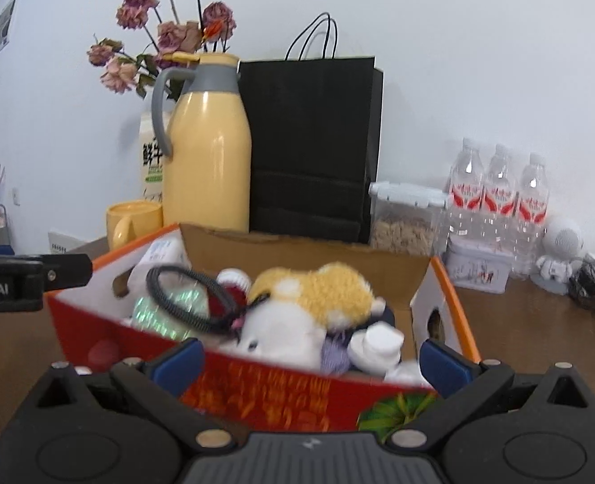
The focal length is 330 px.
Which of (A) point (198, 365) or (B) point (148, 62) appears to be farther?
(B) point (148, 62)

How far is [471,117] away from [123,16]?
2.253 feet

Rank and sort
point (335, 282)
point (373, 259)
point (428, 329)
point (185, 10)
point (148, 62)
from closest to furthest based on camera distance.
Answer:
point (335, 282) < point (428, 329) < point (373, 259) < point (148, 62) < point (185, 10)

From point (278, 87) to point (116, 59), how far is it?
1.026ft

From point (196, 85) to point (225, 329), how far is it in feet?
1.169

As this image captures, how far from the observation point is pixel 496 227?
1.613ft

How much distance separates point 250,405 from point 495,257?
413mm

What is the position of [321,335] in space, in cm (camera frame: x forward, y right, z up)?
(20.7, 1.5, -6.0)

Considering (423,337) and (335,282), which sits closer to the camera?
(335,282)

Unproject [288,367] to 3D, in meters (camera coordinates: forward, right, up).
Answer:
(0.169, -0.005, -0.067)

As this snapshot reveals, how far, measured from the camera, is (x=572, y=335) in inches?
12.58

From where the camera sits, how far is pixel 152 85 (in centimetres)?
54.9

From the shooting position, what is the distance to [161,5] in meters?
0.654

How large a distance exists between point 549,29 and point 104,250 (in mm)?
906

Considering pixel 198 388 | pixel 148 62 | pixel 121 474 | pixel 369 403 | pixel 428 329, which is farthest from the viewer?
pixel 148 62

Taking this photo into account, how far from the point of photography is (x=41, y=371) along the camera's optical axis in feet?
0.710

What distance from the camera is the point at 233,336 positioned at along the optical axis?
0.242 meters

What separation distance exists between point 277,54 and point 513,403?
0.690m

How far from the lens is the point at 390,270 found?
1.223 feet

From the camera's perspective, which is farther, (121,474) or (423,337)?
(423,337)

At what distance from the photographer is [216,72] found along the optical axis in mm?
428

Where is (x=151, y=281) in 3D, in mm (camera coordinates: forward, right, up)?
(241, -114, -29)

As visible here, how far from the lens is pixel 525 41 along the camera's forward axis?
42.1 centimetres
